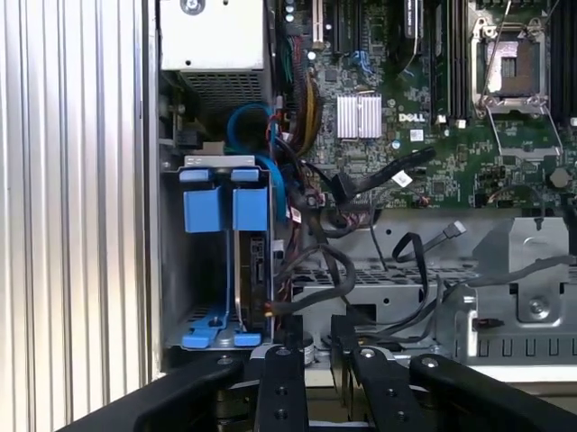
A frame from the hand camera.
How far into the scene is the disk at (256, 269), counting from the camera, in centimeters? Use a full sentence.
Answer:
The range from the camera to the disk at (256, 269) is 23.0 centimeters.
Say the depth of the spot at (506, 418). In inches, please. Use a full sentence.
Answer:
From the viewpoint of this photo, the spot at (506, 418) is 3.2 inches away.
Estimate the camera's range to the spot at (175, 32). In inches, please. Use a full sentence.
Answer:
The spot at (175, 32) lies at roughly 8.4 inches from the camera.
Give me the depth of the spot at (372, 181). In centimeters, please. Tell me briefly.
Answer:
The spot at (372, 181) sits 35.7 centimeters from the camera.
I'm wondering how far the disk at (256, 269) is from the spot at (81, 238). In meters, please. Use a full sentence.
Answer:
In the real scene, the spot at (81, 238) and the disk at (256, 269) are separated by 0.253 meters, point to point.
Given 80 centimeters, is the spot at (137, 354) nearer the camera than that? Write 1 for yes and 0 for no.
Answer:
1
